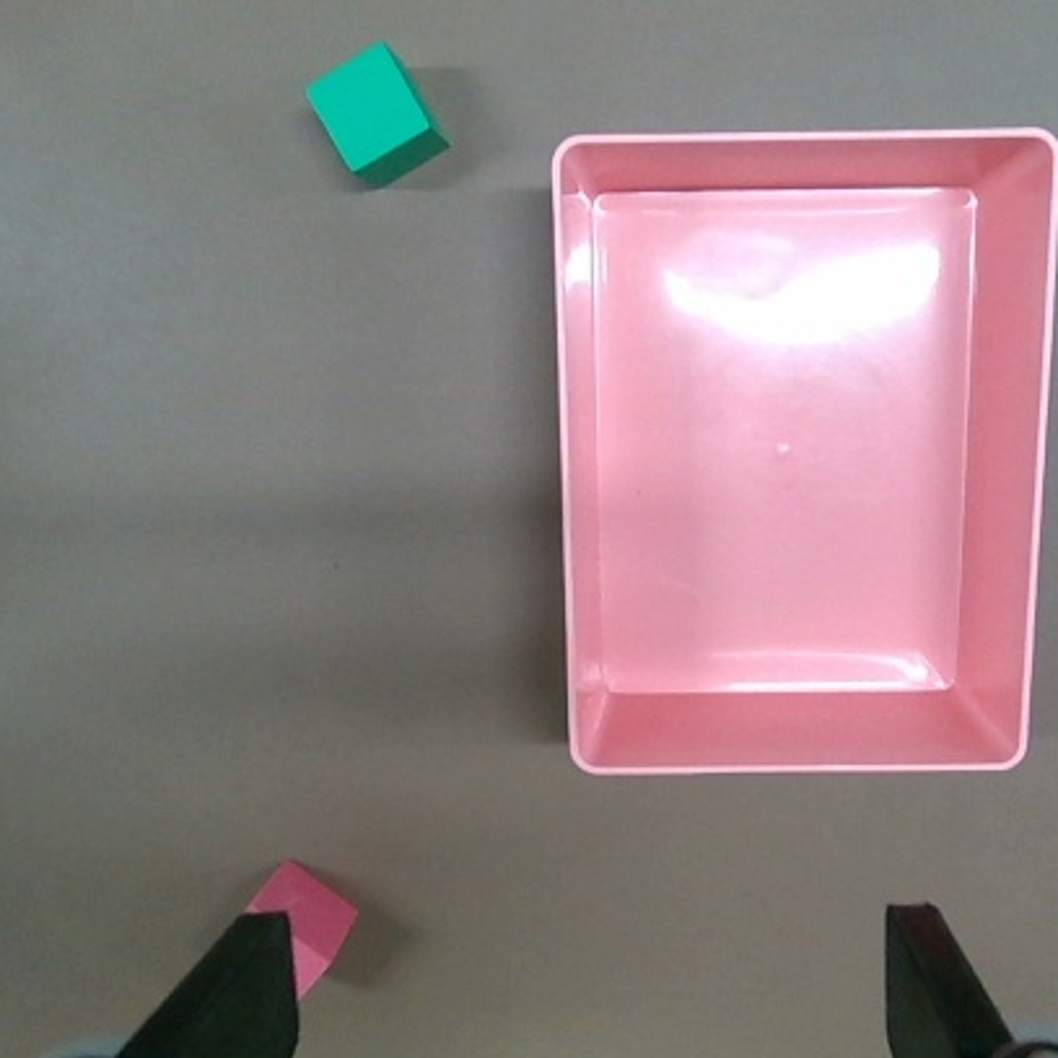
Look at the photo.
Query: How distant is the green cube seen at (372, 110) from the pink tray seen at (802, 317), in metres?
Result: I'd say 0.257 metres.
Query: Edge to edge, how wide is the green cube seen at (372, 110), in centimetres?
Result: Somewhere near 5.0 centimetres.
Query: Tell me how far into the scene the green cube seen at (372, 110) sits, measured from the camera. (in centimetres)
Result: Maybe 51.6 centimetres.
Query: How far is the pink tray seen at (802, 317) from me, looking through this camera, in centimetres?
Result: It's 57.8 centimetres away.
